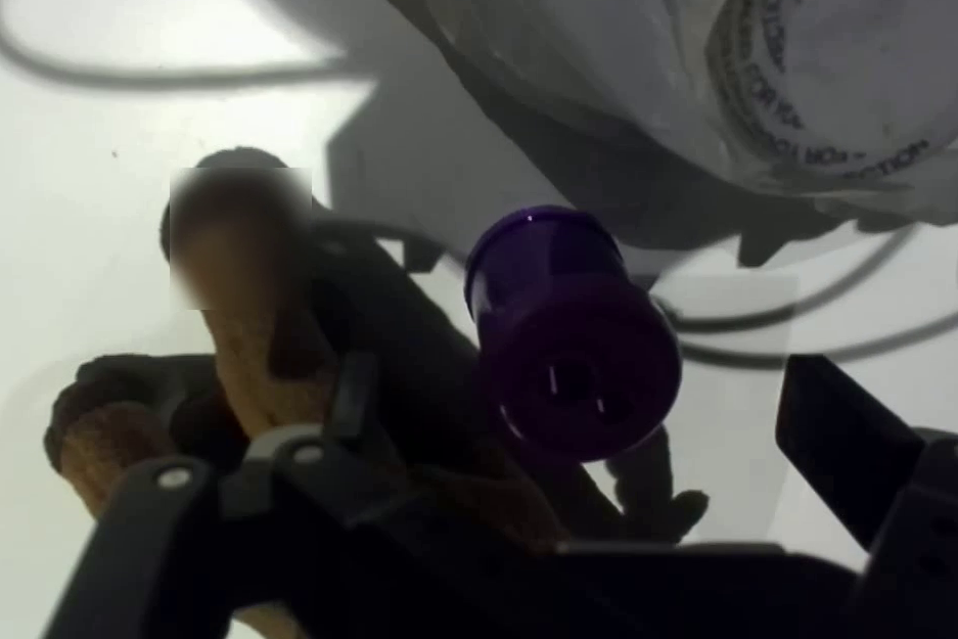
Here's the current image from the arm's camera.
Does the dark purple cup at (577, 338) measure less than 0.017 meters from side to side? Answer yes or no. no
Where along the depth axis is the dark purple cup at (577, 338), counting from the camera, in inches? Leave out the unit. 6.2
